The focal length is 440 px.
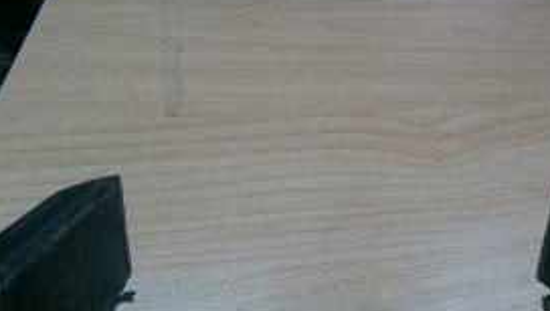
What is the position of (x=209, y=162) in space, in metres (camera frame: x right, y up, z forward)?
(-0.028, -0.003, 0.188)

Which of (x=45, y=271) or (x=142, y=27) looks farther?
(x=142, y=27)

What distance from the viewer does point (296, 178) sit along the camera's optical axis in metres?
0.183

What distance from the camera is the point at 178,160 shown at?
0.617ft

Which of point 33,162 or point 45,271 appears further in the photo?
point 33,162

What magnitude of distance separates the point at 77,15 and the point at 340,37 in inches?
6.64

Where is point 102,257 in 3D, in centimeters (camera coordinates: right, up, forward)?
(-3.1, -1.9, 8.0)

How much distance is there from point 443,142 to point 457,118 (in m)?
0.025

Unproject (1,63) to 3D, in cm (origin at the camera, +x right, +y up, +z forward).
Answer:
(-76.3, 25.4, 126.7)

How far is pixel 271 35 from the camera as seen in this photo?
285 mm

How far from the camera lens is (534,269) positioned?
15.1cm

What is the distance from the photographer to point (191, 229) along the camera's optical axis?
0.523 feet

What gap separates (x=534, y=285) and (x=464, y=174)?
0.057 metres

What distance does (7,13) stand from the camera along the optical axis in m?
1.270

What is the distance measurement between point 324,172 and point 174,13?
177 mm

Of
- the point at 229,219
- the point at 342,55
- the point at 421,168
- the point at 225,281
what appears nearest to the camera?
the point at 225,281

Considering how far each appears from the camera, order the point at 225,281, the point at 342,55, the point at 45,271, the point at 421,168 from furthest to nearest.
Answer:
the point at 342,55, the point at 421,168, the point at 225,281, the point at 45,271

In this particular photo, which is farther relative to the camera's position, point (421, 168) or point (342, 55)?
point (342, 55)

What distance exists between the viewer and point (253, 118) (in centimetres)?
21.4

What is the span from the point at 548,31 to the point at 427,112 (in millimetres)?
172

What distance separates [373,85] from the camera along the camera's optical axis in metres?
0.244

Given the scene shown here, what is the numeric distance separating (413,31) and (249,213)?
20.5 centimetres

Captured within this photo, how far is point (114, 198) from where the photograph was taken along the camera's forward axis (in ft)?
0.278
